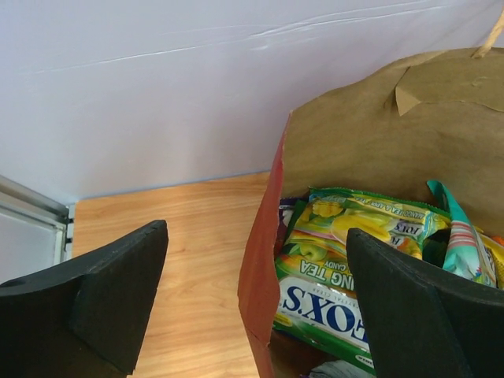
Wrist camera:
the paper bag located at 420,121 L/R of the fingertips:
Right
fingertip approach distance the paper bag located at 420,121:
4.2 inches
